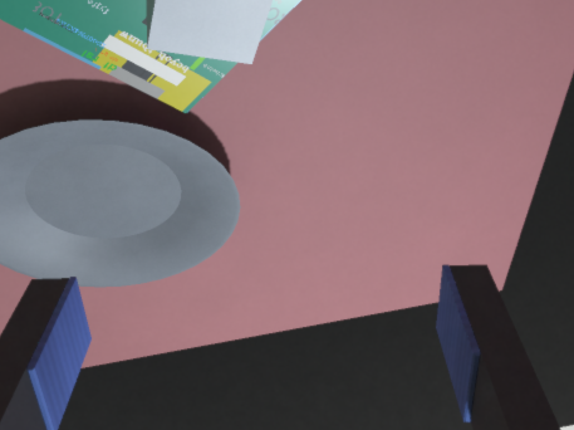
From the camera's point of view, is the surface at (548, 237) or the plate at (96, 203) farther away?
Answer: It would be the surface at (548, 237).
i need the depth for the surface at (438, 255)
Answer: Around 538 mm.
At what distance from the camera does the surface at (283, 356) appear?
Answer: Roughly 2818 mm from the viewpoint.
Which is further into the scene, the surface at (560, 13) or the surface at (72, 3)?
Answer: The surface at (560, 13), by depth.
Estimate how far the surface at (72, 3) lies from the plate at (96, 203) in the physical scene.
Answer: They're about 164 mm apart.
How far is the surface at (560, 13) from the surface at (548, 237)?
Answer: 2145 mm
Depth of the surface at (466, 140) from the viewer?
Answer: It's 422 mm away.
